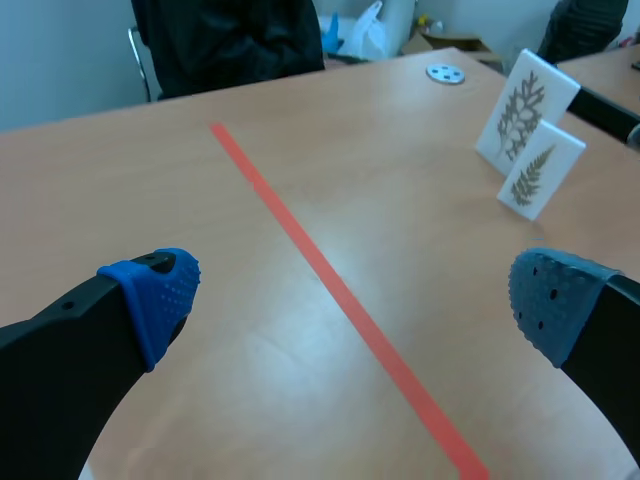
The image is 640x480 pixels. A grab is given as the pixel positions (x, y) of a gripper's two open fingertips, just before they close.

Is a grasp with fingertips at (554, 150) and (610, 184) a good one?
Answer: No

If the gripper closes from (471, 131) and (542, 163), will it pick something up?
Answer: No

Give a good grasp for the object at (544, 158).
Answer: [[519, 136], [580, 178]]

